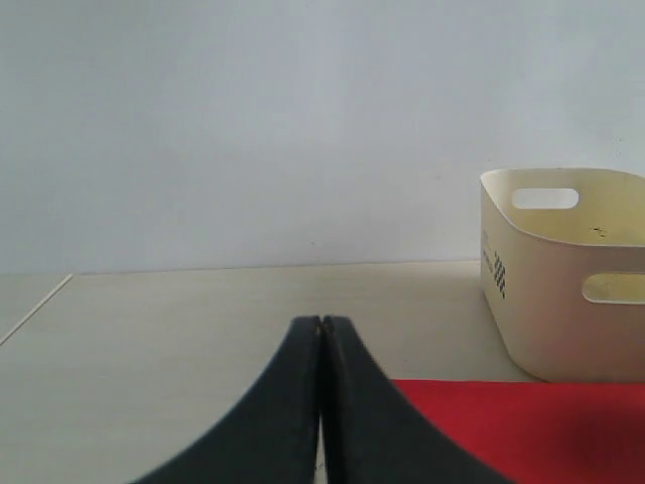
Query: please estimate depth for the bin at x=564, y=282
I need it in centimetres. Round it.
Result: 38 cm
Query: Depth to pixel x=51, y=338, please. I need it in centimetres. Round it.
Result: 54 cm
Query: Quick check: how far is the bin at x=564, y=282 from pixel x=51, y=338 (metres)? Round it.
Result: 0.51 m
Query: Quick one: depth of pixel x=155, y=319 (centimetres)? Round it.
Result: 56 cm
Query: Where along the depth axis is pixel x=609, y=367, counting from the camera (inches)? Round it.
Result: 16 in
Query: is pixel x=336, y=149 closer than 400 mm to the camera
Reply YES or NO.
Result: NO
